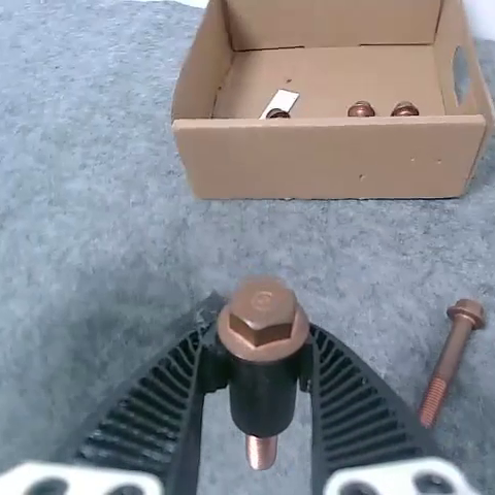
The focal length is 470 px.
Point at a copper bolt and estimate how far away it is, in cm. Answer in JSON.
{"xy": [467, 314], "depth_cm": 25.0}
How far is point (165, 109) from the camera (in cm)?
37.9
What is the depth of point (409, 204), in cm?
31.0
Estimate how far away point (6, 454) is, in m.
0.242
